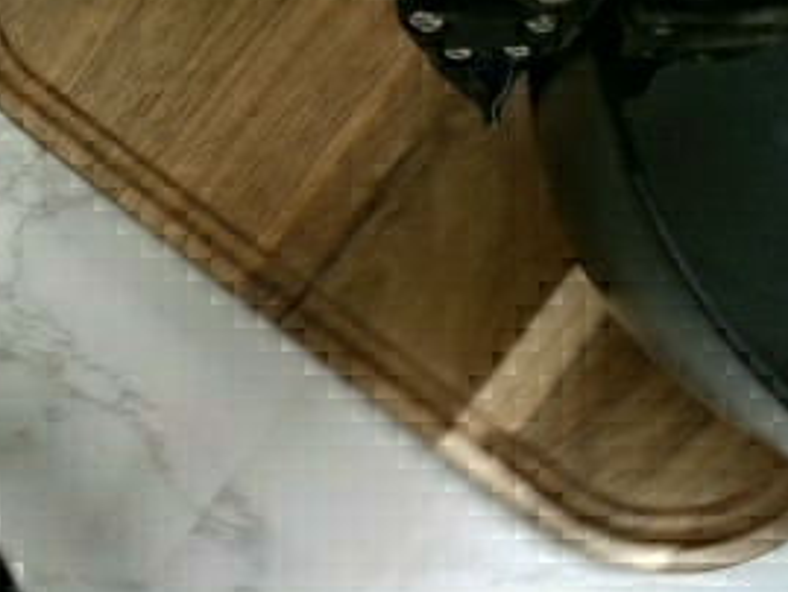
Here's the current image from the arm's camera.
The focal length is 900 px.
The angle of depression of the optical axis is 80°.
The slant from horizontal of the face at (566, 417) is 2°.
